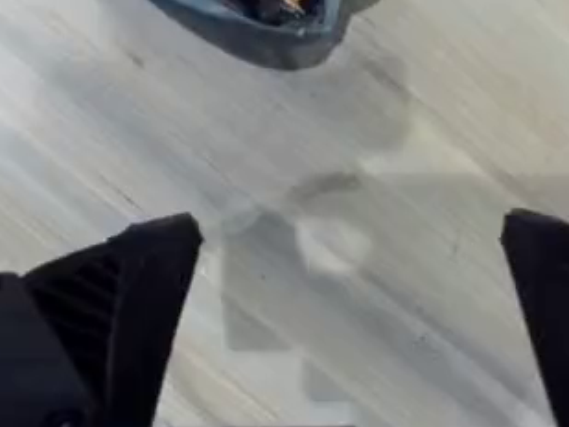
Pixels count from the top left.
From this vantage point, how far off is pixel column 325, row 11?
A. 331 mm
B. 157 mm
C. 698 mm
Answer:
A
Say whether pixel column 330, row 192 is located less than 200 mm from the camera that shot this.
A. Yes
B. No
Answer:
B
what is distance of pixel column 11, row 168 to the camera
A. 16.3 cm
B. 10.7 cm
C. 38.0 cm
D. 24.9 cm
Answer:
C
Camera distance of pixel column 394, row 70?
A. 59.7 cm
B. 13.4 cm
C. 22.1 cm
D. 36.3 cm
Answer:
D
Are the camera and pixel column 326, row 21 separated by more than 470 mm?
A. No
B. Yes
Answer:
A
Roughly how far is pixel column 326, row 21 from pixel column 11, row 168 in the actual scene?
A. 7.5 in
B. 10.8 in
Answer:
A
